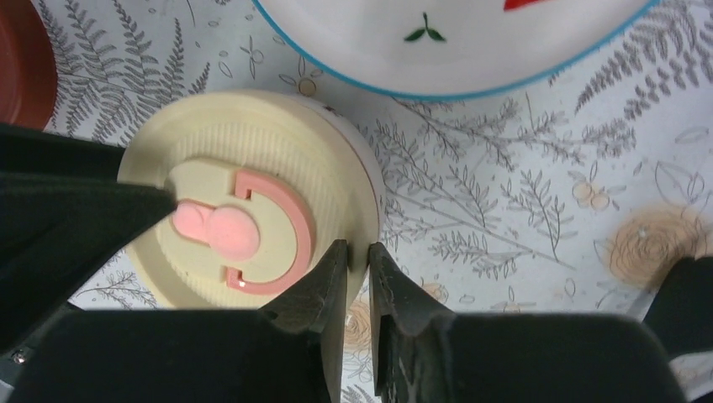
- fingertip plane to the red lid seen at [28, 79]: 110 mm
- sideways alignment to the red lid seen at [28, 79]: left by 193 mm
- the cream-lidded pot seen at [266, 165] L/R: left
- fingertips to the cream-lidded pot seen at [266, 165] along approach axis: 24 mm
